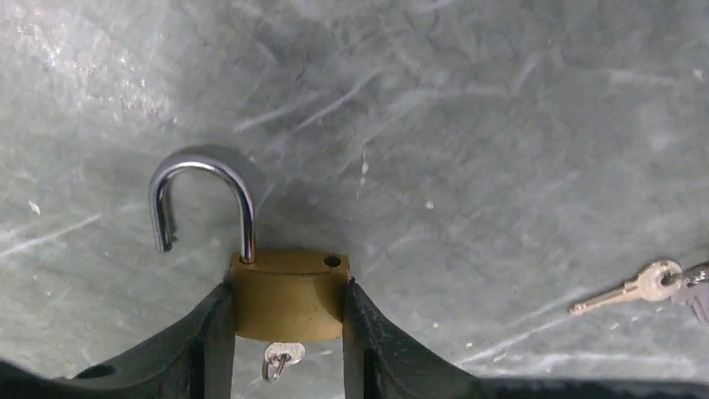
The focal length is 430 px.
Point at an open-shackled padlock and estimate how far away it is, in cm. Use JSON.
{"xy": [286, 281], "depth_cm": 13.2}
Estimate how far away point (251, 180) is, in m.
0.13
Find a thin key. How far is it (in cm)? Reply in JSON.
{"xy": [650, 288], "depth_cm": 17.4}
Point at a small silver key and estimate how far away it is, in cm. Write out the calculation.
Position in the image: (284, 353)
Endpoints: (263, 362), (298, 362)
Size in pixels = 298 - 263 = 35 px
Actual size: about 1.3 cm
Depth = focal length * actual size / size in pixels = 430 * 1.3 / 35 = 16.0 cm
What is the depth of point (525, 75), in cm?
11.9
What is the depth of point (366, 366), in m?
0.08
